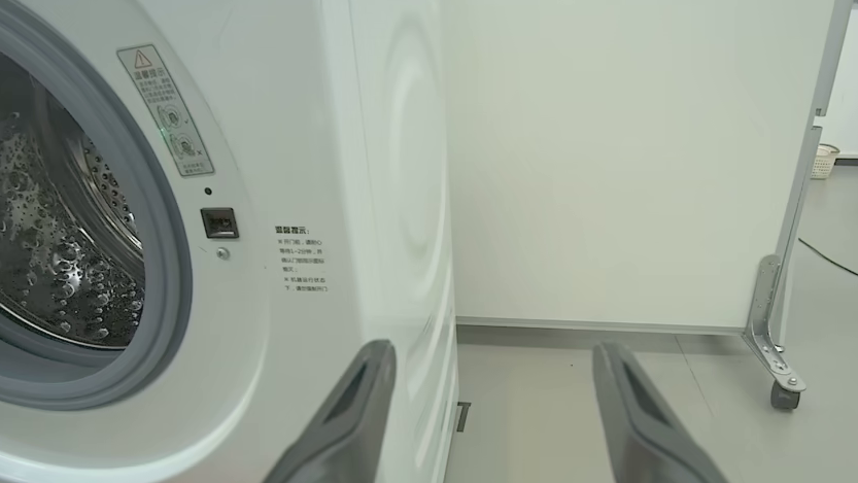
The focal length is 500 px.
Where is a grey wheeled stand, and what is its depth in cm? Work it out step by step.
Position in the image: (768, 287)
Edges: (758, 274), (783, 409)
Size in pixels = √((783 - 758)² + (409 - 274)²) = 137 px
Real size ≈ 25.5 cm
Depth = focal length · real size / size in pixels = 500 · 25.5 / 137 = 93.1 cm
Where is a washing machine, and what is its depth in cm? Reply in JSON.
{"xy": [105, 79], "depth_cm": 29.4}
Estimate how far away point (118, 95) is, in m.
0.297
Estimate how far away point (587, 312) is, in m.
1.020
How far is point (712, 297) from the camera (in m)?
0.976
